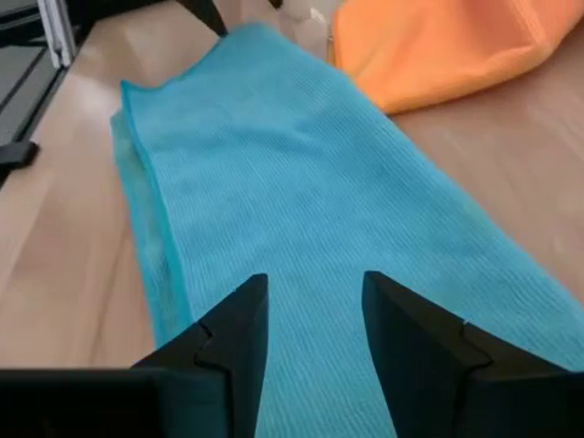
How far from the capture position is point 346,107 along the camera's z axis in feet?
0.758

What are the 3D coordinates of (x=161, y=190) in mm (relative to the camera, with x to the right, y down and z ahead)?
(-77, -17, 228)

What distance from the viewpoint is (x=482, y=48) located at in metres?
0.239

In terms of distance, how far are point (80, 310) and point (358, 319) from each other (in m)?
0.135

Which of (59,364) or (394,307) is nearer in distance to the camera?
(394,307)

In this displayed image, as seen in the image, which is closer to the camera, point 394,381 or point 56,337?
point 394,381

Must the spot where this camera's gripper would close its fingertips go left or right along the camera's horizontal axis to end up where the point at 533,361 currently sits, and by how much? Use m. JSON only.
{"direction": "right", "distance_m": 0.031}

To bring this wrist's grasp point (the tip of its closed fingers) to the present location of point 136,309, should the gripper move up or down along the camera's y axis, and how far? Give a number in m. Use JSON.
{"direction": "down", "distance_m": 0.024}

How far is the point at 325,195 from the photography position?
204 millimetres

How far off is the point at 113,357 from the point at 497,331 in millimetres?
156

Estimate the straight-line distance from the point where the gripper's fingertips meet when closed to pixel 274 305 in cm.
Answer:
6.4

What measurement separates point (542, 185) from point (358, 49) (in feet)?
0.520

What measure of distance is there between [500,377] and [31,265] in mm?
241

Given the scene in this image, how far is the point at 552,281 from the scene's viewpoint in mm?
153

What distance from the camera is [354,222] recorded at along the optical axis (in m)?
0.190

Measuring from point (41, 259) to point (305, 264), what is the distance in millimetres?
155

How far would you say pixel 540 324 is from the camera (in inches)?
5.63

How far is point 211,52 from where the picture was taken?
0.328 m

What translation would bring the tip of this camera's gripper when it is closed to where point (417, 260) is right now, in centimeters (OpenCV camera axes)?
(4.7, -0.1, 6.0)

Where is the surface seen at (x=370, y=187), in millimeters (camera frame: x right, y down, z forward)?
(39, -16, 201)

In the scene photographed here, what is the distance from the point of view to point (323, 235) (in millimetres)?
188

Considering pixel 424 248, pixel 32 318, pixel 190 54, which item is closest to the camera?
pixel 424 248

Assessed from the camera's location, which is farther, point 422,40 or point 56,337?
point 422,40

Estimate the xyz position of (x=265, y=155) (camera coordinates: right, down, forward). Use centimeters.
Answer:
(-1.6, -3.7, 23.1)

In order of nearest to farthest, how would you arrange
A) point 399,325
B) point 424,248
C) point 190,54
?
point 399,325, point 424,248, point 190,54

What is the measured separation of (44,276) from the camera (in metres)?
0.211

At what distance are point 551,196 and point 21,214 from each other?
303mm
